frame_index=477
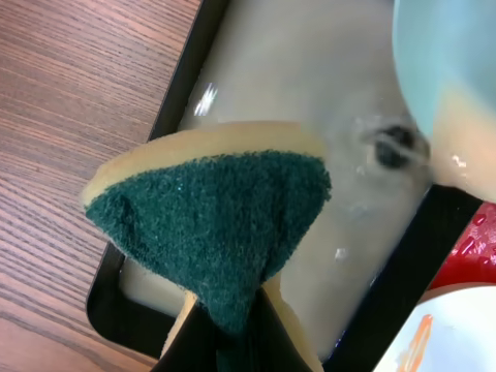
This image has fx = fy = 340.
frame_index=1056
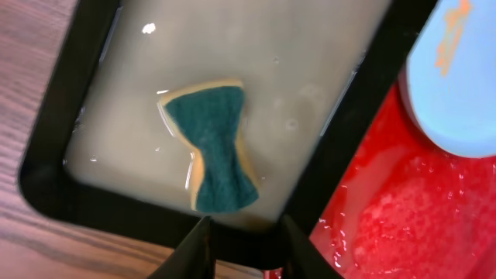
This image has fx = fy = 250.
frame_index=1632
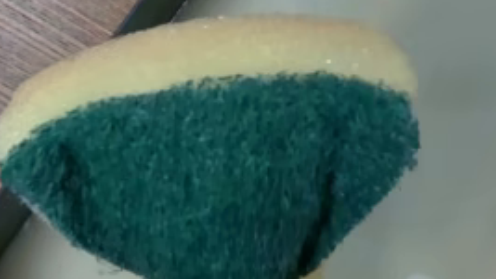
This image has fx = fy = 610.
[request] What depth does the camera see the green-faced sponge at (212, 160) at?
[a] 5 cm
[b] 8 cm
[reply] b
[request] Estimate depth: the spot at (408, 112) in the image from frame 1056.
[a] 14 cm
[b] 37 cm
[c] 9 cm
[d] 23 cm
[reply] d
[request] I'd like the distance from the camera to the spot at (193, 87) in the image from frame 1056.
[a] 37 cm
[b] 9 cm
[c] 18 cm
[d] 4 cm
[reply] c
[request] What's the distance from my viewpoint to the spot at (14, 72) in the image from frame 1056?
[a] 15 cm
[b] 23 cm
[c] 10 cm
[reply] a
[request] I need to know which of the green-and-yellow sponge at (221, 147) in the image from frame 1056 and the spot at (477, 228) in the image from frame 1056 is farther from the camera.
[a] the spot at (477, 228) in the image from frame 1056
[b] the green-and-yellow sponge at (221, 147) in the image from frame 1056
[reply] a
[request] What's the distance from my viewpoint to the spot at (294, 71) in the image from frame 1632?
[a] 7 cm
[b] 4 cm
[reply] a
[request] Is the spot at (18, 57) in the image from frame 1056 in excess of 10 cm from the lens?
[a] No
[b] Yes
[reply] b
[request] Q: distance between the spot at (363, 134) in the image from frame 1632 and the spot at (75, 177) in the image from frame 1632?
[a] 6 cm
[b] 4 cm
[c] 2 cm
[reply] b
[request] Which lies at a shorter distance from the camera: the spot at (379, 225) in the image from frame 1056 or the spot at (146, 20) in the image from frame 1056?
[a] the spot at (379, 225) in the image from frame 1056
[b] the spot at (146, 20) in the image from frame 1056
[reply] b
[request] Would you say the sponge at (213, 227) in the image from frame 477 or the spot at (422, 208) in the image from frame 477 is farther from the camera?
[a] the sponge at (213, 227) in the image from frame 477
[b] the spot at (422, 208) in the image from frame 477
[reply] b
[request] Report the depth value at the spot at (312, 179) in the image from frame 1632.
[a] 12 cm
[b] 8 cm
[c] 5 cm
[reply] b
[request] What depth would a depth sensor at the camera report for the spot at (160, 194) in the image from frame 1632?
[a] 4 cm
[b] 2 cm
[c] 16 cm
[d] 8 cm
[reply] d
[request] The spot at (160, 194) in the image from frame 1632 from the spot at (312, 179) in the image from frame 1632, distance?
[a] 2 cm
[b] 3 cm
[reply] a
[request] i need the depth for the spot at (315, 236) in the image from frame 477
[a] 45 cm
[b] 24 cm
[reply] b
